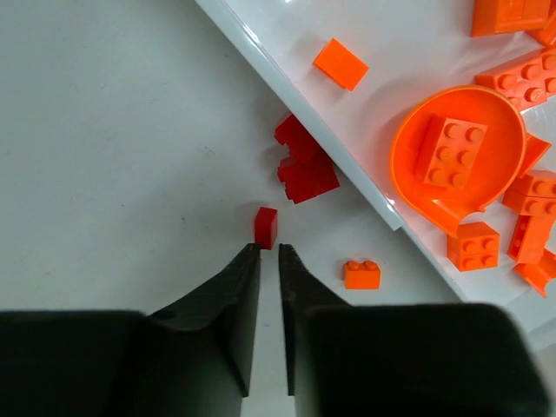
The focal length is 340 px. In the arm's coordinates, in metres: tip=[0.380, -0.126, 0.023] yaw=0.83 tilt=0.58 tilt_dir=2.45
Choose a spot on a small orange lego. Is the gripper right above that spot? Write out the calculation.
Small orange lego: at (334, 60)
Where the gripper would land: (267, 248)
Offset right in the picture: about 0.025 m
Offset up in the picture: about 0.075 m
Picture right, in the arm's axes = (cos(yaw), sin(yaw)) = (cos(0.83), sin(0.83)) = (0.675, 0.738)
Picture up, in the arm's axes = (-sin(yaw), cos(yaw)) = (-0.738, 0.675)
Move = offset right * picture right + offset up * picture up = 0.025 * (0.675, 0.738) + 0.075 * (-0.738, 0.675) = (-0.038, 0.069) m
New position = tip + move = (0.380, -0.126) + (-0.038, 0.069) = (0.342, -0.057) m
Length of the move = sqrt((-0.038)^2 + 0.069^2) = 0.079 m
Lined up (within 0.02 m)? 0.079 >= 0.02, so no
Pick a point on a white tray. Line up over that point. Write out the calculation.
White tray: at (415, 45)
Where the gripper would land: (267, 248)
Offset right in the picture: about 0.056 m
Offset up in the picture: about 0.081 m
Picture right, in the arm's axes = (cos(yaw), sin(yaw)) = (cos(0.83), sin(0.83)) = (0.675, 0.738)
Picture up, in the arm's axes = (-sin(yaw), cos(yaw)) = (-0.738, 0.675)
Move = offset right * picture right + offset up * picture up = 0.056 * (0.675, 0.738) + 0.081 * (-0.738, 0.675) = (-0.022, 0.096) m
New position = tip + move = (0.380, -0.126) + (-0.022, 0.096) = (0.358, -0.030) m
Length of the move = sqrt((-0.022)^2 + 0.096^2) = 0.098 m
Already lined up (within 0.02 m)? 0.098 >= 0.02, so no
